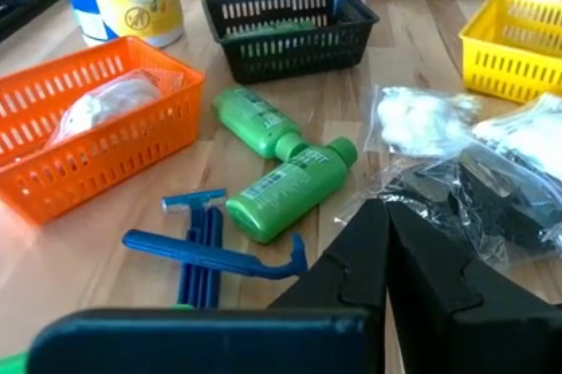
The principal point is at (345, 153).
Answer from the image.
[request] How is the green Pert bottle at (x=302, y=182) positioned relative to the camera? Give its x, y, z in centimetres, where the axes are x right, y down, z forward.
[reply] -2.8, 2.0, 28.6
